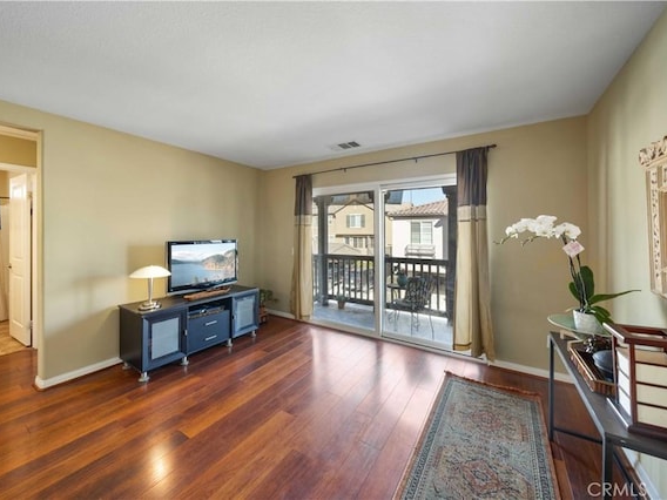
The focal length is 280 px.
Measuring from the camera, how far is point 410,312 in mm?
3648

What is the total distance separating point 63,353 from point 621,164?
4.69 metres

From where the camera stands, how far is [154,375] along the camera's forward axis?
2.68m

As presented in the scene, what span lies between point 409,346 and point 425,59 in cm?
289

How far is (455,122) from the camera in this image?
8.84 ft

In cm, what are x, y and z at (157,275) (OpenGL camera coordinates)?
(-177, -26, -277)

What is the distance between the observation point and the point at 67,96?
217 centimetres

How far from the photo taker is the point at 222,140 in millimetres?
3220

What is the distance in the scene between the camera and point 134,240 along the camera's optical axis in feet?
9.96

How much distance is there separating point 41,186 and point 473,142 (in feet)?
13.6

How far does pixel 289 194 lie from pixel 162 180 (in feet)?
5.65

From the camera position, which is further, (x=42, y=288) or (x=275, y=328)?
(x=275, y=328)

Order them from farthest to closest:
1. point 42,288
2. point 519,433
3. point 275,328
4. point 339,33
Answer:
point 275,328 > point 42,288 > point 519,433 > point 339,33

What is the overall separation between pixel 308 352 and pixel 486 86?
118 inches

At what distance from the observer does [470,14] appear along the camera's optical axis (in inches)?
54.3

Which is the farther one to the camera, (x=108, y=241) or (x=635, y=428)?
(x=108, y=241)

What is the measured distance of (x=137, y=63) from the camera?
1767mm

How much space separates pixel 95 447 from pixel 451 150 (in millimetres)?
3884

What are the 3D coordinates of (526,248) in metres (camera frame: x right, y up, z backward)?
(1.87, 0.02, -2.70)

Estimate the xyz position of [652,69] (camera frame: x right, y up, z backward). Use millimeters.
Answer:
(1675, 947, -1470)

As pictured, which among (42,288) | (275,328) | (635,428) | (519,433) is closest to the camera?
(635,428)

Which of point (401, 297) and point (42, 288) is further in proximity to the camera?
point (401, 297)

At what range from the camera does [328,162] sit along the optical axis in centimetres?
396
